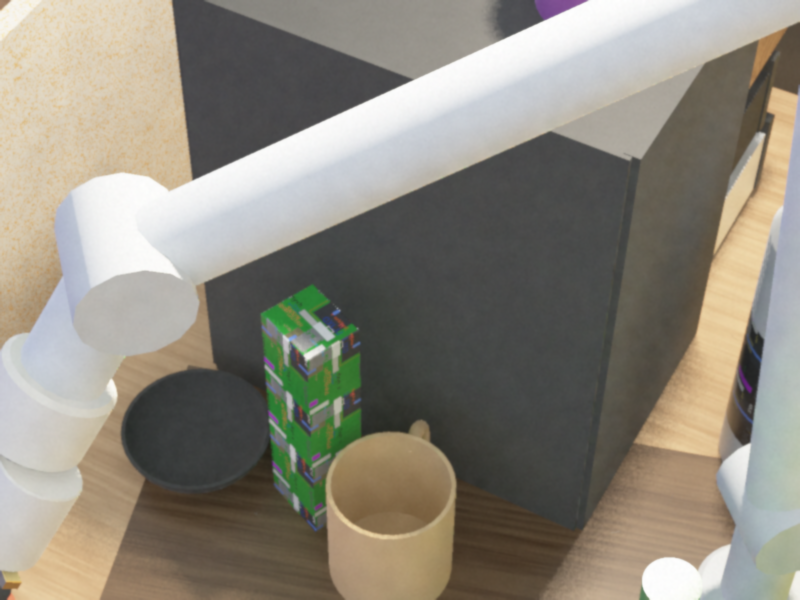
Of the pair the bowl at pixel [196, 430] and the box at pixel [310, 396], the one farther out is the bowl.
Between the mug at pixel [391, 503] and the point at [558, 222], the one that lies farther from the camera is the mug at pixel [391, 503].
The box at pixel [310, 396] and the bowl at pixel [196, 430] sit about 0.2 m from each other.
The depth of the point at [164, 101] is 1.6 m.
The point at [152, 521] appears at a camera distance of 1.3 m.
The camera is separated from the point at [675, 540] by 1.3 m.
The mug at pixel [391, 503] lies at a distance from the point at [558, 222] of about 0.3 m.
